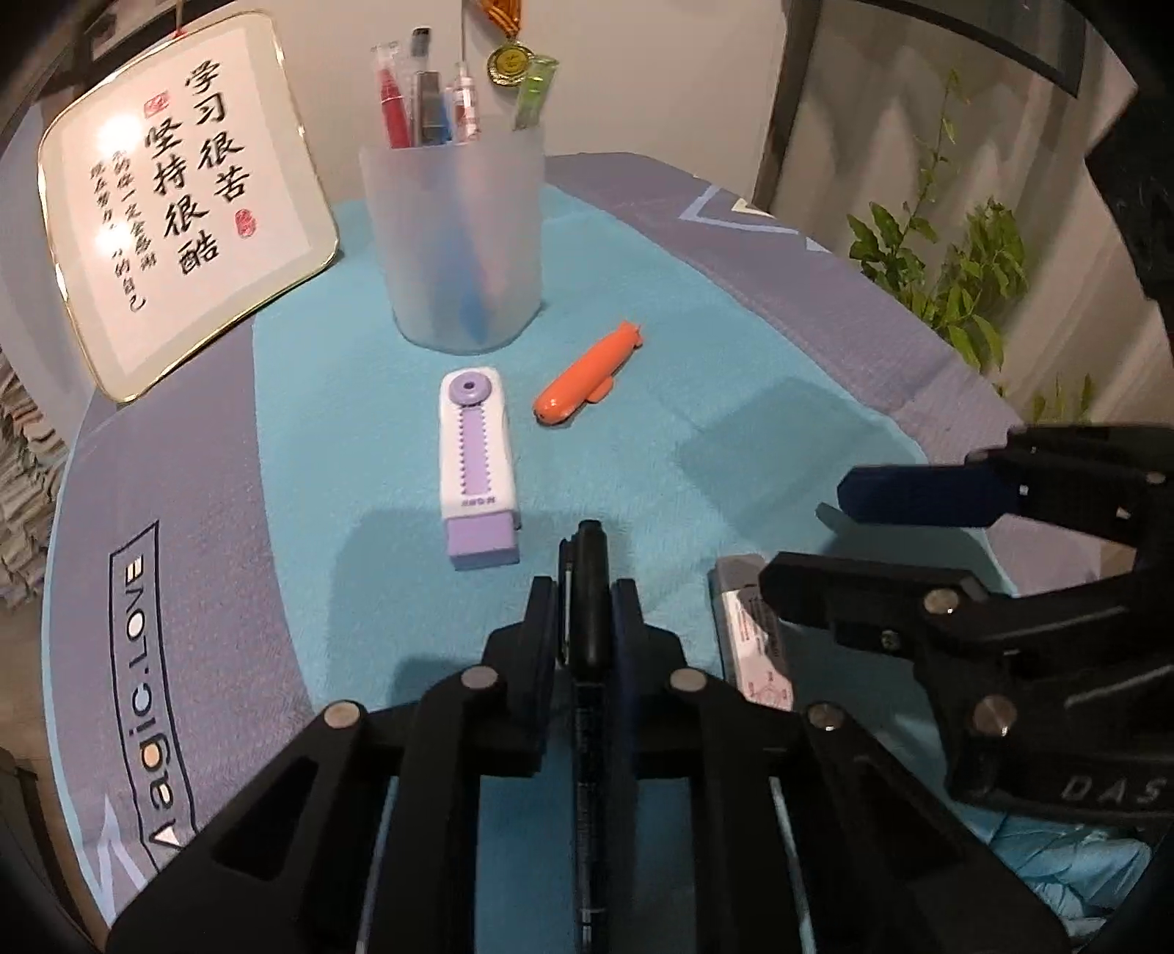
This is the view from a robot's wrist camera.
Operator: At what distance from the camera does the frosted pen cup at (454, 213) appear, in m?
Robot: It's roughly 0.136 meters from the lens.
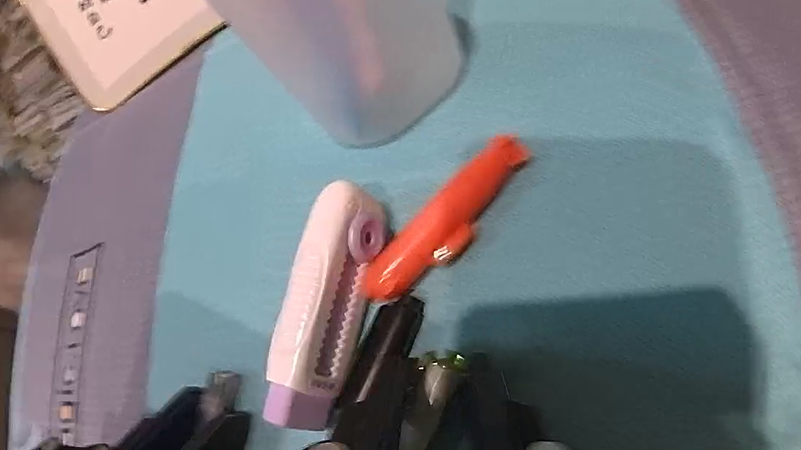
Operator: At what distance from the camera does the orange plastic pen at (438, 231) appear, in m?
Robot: It's roughly 0.138 meters from the lens.
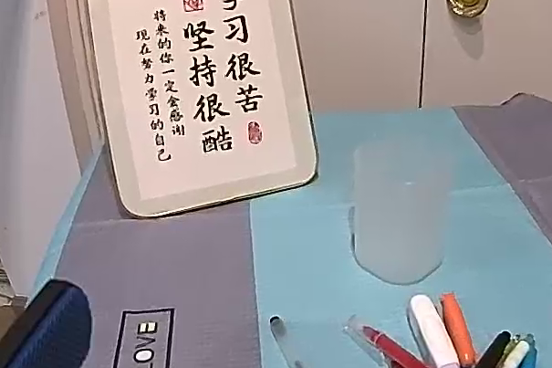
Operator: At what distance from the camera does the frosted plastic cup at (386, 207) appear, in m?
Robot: It's roughly 0.389 meters from the lens.
